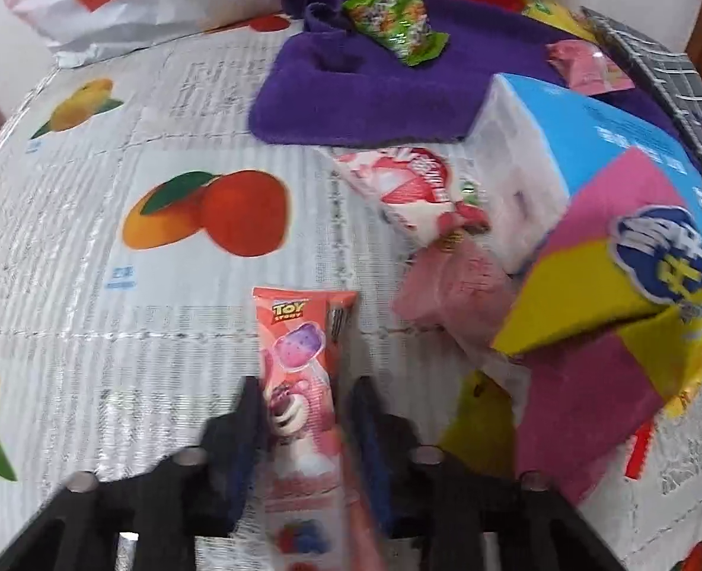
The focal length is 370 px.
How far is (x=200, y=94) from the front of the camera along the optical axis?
20.5cm

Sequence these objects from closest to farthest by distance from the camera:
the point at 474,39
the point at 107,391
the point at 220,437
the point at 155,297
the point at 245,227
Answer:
the point at 220,437 → the point at 107,391 → the point at 155,297 → the point at 245,227 → the point at 474,39

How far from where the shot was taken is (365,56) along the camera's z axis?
234 mm

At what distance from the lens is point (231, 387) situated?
122 millimetres

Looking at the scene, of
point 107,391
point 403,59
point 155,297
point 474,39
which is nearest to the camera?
point 107,391

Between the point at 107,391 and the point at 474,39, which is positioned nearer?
the point at 107,391

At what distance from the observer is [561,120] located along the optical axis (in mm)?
126

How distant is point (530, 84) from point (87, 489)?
0.217m

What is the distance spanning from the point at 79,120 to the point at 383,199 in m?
0.232

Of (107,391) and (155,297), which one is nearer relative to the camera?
(107,391)

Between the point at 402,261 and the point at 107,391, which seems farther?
the point at 402,261

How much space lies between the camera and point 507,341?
0.285 ft

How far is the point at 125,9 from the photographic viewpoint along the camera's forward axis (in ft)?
0.665

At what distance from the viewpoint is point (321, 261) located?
5.95 inches

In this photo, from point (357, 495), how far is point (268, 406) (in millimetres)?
38

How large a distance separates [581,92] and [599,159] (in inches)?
7.73

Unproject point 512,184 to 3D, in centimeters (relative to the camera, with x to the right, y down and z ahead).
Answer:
(7.3, -4.5, 14.8)

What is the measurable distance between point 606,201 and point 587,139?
0.060m

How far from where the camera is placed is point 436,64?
0.238 metres

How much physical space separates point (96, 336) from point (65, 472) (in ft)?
0.196

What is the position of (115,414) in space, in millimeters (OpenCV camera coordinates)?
(-88, 49, 111)

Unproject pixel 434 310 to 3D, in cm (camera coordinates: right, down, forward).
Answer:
(2.9, 0.8, 12.2)

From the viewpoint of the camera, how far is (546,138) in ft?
0.395
